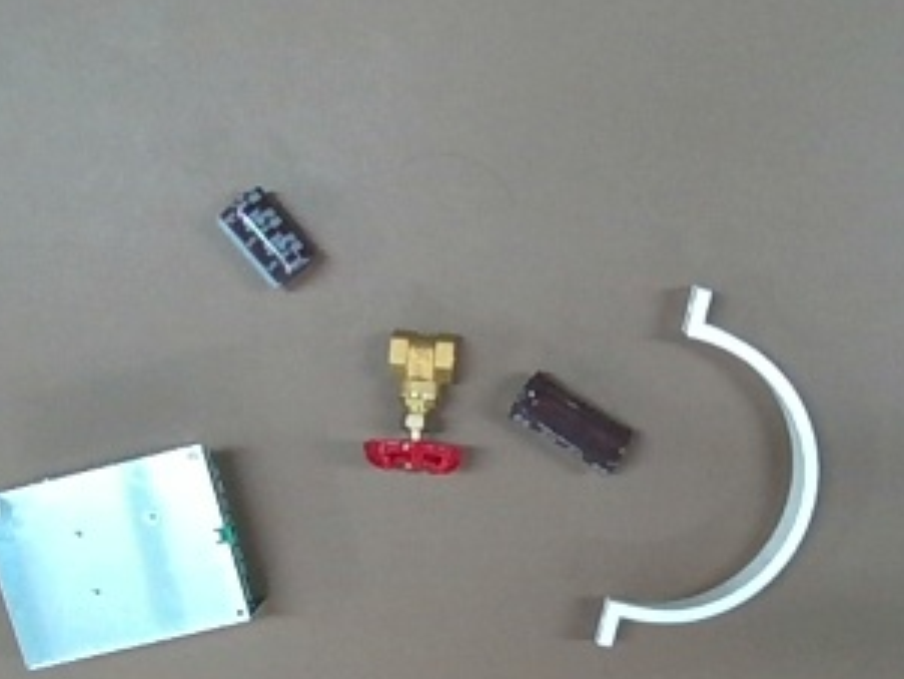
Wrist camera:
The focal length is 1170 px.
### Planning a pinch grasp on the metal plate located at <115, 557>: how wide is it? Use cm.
I'd estimate 13.4 cm.

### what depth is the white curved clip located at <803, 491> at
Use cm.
It's 61.5 cm away.

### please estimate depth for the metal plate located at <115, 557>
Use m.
It's about 0.620 m away.

